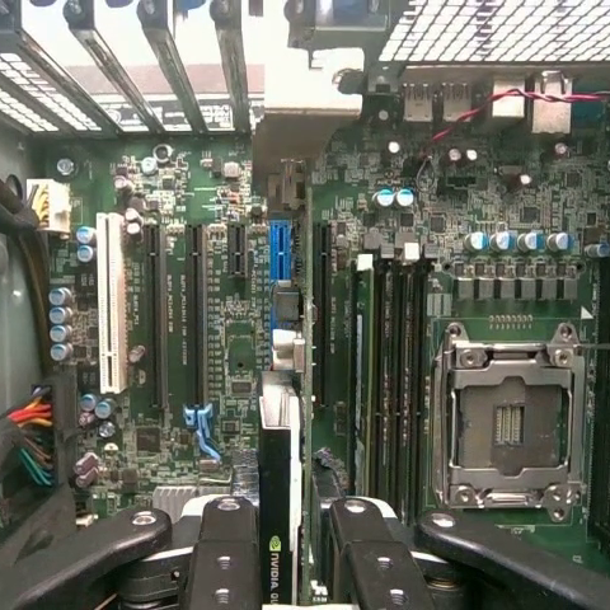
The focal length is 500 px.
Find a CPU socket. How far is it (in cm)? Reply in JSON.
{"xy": [510, 399], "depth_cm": 24.9}
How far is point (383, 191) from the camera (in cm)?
23.8
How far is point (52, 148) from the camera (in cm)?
24.4
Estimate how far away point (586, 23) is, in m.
0.174
